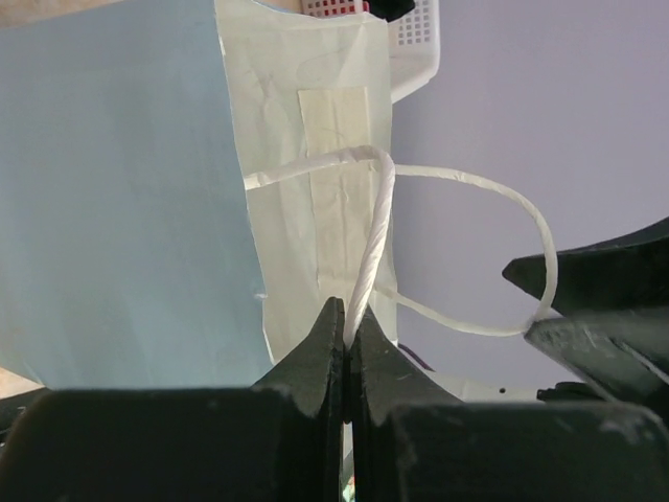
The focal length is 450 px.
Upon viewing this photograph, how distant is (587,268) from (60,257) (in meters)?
0.274

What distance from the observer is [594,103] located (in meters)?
0.737

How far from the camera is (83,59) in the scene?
16.9 cm

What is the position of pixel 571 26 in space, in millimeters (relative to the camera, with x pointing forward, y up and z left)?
(749, 382, -403)

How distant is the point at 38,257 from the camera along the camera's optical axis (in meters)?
0.239

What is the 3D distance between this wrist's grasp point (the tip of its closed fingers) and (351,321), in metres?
0.031

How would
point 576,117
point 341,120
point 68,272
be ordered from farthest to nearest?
point 576,117
point 341,120
point 68,272

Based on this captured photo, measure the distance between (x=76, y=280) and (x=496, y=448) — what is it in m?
0.237

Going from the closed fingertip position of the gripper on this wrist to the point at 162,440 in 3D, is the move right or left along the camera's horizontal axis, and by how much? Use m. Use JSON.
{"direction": "left", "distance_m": 0.017}

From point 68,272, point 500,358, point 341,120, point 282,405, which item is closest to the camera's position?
point 282,405

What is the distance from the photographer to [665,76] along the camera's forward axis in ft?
2.243

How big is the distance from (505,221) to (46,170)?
2.499 feet

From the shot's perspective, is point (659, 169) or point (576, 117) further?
point (576, 117)

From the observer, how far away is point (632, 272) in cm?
23.8

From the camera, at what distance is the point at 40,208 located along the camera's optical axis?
0.722 feet

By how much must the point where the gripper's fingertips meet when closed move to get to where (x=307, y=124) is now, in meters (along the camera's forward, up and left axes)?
(0.111, 0.092, 0.020)

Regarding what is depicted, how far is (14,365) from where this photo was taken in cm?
31.9

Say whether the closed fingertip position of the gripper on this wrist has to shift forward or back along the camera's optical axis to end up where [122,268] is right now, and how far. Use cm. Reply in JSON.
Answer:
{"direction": "forward", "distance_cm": 5.0}

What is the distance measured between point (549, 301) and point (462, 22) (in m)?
0.775

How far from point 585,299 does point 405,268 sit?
68.5 cm

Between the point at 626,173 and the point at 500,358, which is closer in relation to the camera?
the point at 626,173

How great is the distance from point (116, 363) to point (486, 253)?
28.89 inches

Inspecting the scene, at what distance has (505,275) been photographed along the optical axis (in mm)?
247

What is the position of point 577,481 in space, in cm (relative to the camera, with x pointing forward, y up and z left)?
(2.9, -1.5, -1.6)

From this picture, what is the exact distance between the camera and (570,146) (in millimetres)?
760

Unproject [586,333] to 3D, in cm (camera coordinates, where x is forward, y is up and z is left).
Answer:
(19.0, -3.5, -10.9)

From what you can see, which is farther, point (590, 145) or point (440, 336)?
point (440, 336)
